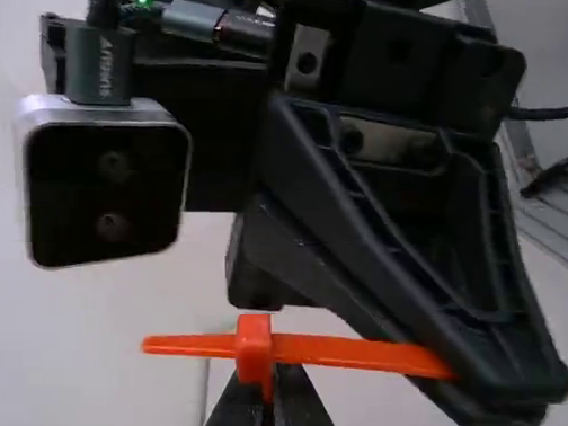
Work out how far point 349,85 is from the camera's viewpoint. 127 millimetres.
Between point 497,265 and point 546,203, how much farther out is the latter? 711 millimetres.
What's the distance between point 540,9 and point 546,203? 357 millimetres.
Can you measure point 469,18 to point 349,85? 807 millimetres.
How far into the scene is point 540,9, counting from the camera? 817 millimetres.
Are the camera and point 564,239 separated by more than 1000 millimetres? Nope.
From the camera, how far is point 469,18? 800 millimetres.
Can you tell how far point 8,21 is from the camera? 744 millimetres.
